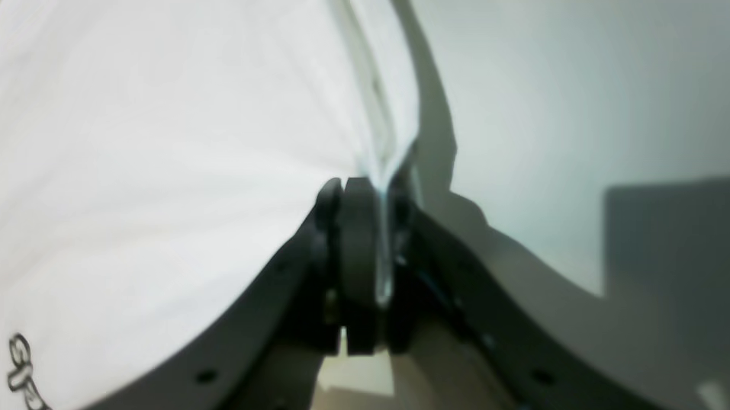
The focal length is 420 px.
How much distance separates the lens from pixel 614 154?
0.095 m

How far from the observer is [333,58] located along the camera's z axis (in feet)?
0.415

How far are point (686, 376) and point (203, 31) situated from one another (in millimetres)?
172

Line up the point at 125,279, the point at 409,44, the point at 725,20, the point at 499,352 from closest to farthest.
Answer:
the point at 499,352, the point at 725,20, the point at 409,44, the point at 125,279

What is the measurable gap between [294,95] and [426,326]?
0.275ft

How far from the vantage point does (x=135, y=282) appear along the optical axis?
6.58 inches

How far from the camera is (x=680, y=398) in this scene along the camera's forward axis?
9.1cm

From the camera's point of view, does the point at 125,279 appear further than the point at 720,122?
Yes

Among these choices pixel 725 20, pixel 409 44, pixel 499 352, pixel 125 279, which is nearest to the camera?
pixel 499 352

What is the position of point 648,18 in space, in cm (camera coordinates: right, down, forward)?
(6.4, -4.2, 9.1)

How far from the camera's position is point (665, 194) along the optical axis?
90 mm

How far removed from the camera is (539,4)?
0.332 feet

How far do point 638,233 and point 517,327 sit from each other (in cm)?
5.0

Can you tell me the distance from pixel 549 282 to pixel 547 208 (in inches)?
0.75

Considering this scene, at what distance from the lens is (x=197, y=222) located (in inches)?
6.04

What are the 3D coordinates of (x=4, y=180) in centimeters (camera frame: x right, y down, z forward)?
(-16.3, -1.0, 20.3)

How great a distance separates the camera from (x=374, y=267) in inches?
3.61

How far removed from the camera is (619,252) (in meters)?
0.095

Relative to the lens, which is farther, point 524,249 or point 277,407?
point 524,249

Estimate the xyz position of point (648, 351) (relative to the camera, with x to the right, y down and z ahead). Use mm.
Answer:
(69, 36, 94)

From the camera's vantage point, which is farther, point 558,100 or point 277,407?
point 558,100

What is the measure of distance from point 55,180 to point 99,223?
0.101 feet

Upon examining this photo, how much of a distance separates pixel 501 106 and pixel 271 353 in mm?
81
